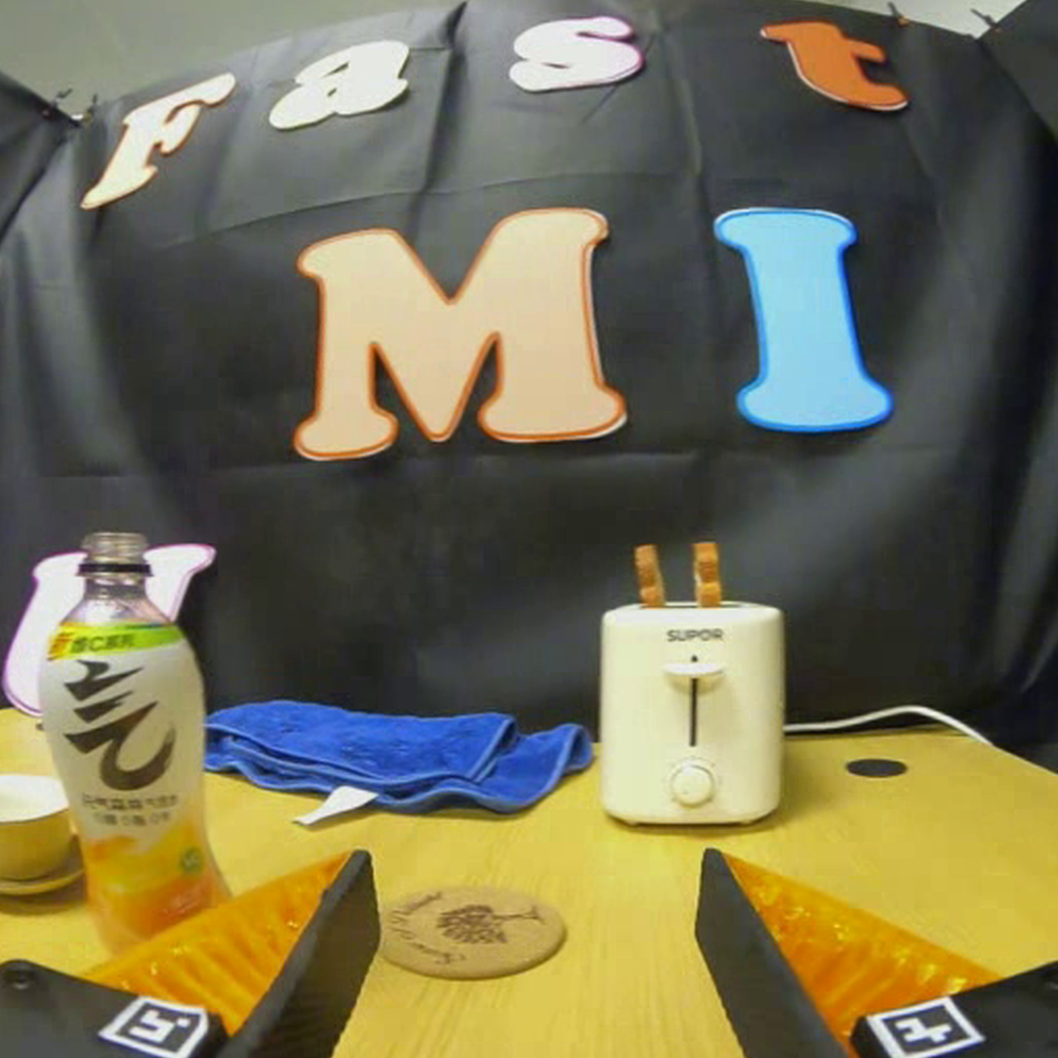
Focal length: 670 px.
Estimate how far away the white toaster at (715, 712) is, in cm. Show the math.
True size ≈ 13.2 cm
Edge pixels: (600, 712), (783, 712)
Size in pixels = 783 − 600 = 183 px
Distance from the camera = focal length × true size ÷ size in pixels = 670 × 13.2 ÷ 183 = 48.3 cm
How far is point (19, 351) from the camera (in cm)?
80.8
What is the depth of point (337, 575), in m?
0.801
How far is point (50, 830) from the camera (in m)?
0.263
